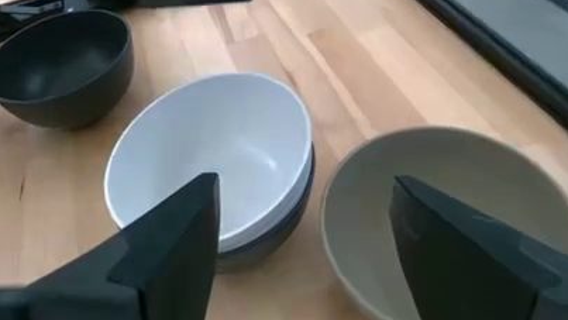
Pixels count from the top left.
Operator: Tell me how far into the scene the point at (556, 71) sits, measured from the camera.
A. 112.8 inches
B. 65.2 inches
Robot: B
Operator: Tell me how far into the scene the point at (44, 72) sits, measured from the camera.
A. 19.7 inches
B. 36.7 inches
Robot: A
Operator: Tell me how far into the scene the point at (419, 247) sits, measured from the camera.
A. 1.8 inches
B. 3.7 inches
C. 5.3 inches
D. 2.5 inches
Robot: B
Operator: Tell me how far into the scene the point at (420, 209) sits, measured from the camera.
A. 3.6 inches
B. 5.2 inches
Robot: A
